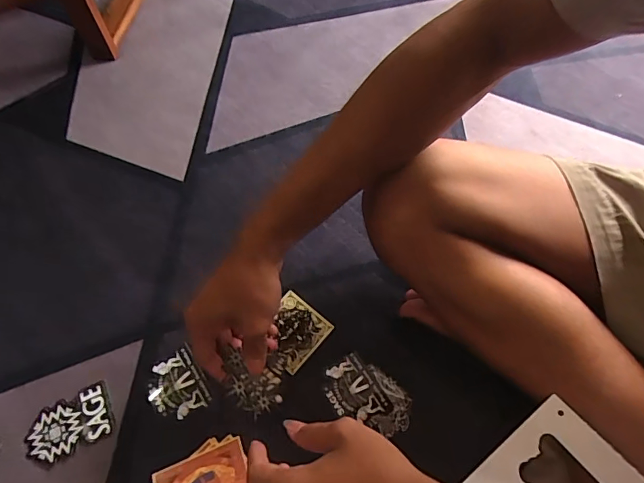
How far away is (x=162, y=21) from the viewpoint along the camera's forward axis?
2.430 ft

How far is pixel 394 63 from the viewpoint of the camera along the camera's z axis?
330 millimetres

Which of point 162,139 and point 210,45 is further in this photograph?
point 210,45

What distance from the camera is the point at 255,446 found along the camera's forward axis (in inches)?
14.06

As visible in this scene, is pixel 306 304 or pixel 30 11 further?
pixel 30 11

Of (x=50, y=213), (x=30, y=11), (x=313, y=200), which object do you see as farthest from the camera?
(x=30, y=11)

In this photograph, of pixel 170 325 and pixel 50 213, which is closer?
pixel 170 325

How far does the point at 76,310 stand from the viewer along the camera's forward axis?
49.6cm

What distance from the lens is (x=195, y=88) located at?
668 millimetres

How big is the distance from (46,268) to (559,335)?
1.769 feet

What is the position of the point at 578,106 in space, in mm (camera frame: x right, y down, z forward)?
(396, -208, 621)

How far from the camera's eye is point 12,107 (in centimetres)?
63.9

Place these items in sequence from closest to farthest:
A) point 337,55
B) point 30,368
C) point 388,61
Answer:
point 388,61
point 30,368
point 337,55

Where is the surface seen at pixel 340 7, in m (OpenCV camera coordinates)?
(0.035, -0.419, 0.753)

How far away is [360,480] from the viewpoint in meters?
0.29

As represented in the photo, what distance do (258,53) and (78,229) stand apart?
365mm

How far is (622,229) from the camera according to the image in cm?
36.1

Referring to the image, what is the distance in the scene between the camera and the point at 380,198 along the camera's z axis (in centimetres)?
37.7

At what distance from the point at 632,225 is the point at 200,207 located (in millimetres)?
473

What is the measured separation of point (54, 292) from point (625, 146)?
773 mm

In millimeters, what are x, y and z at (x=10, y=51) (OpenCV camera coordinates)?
(-473, -292, 697)

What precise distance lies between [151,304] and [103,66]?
0.42m

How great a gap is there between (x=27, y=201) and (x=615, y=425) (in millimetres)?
680
